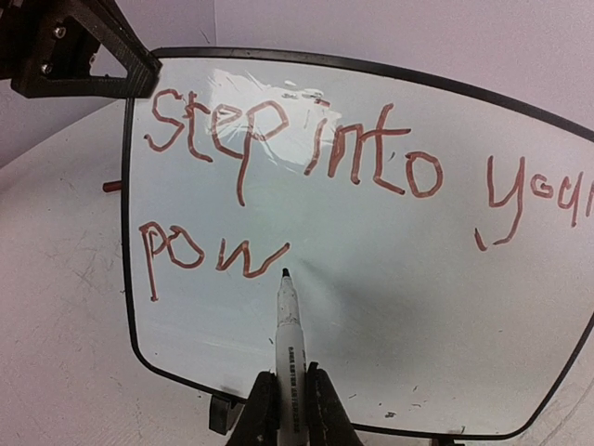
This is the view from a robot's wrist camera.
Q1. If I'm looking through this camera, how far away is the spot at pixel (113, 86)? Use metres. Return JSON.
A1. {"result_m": 0.138}

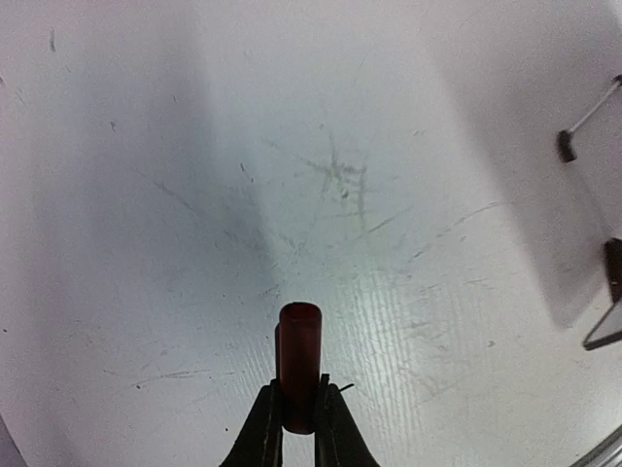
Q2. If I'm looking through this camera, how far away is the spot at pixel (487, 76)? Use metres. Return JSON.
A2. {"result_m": 0.189}

